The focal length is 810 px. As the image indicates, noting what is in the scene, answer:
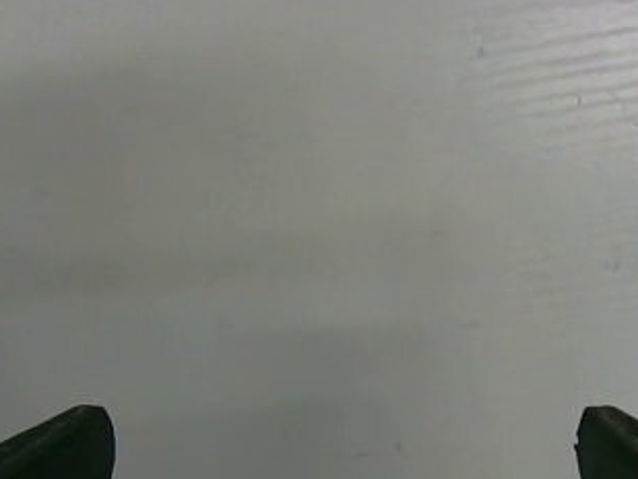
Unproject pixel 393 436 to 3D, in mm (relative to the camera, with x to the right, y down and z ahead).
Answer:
(21, 57, 227)

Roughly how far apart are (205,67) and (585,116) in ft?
0.32

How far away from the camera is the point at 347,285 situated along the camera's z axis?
221 mm

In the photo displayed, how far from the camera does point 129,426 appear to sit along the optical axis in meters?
0.23

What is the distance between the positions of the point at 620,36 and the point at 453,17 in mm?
42

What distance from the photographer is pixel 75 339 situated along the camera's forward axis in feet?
0.76

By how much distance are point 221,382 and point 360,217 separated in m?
0.06

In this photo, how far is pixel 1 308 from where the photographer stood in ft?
0.76

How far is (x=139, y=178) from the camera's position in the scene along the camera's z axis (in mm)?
222

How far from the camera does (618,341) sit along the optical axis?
0.21 meters

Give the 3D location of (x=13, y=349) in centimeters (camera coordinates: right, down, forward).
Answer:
(-8.7, 3.2, 23.4)

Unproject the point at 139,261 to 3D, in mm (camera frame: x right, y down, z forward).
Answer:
(-49, 6, 226)

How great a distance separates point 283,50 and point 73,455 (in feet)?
0.39

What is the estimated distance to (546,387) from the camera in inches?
8.66

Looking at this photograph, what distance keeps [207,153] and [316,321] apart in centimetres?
5.3

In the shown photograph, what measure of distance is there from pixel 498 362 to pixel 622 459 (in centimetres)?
10.3

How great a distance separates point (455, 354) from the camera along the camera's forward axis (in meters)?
0.22

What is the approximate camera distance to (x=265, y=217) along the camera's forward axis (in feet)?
0.72
